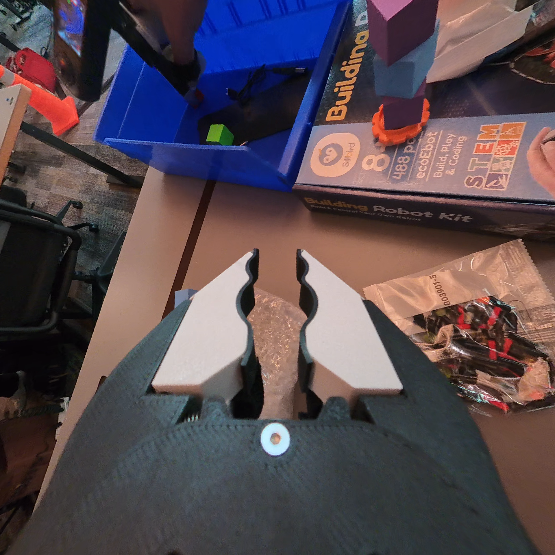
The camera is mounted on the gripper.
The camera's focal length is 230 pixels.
[request] As seen in the photo, which lies farther from the camera: the green cube seen at (x=220, y=135) or the office chair seen at (x=30, y=270)?
[reply] I'd go with the office chair.
[request] As seen in the photo, which lies farther from the camera: the printed toy-kit box seen at (x=420, y=171) or the point at (x=64, y=395)?
[reply] I'd go with the point at (x=64, y=395).
[request] As seen in the photo, which lies farther from the camera: the orange gear seen at (x=399, y=133) or the tan table seen at (x=270, y=216)?
[reply] I'd go with the tan table.
